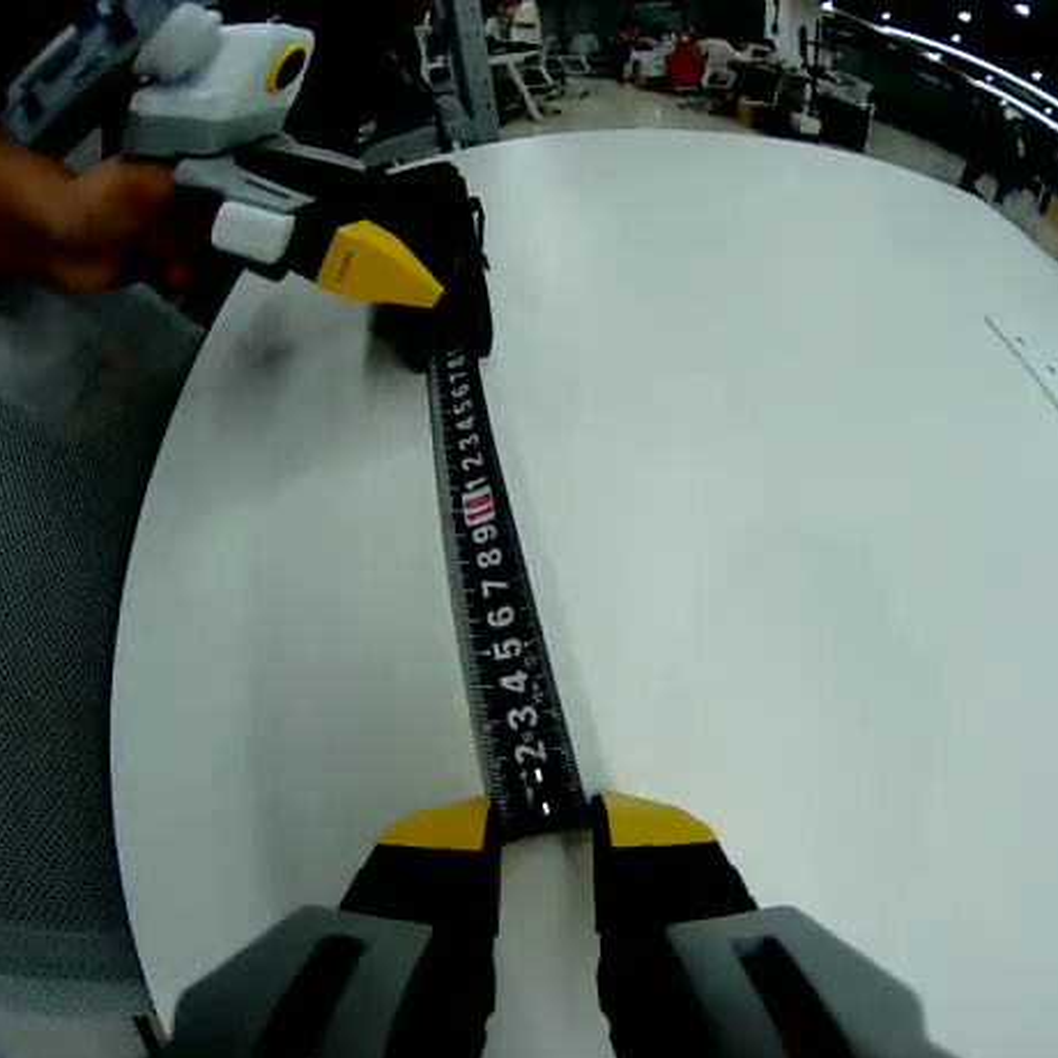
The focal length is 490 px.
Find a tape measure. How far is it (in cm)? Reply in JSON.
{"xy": [530, 764], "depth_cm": 11.9}
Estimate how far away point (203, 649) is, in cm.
15.7
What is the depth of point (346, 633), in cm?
15.5
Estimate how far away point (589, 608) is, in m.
0.152
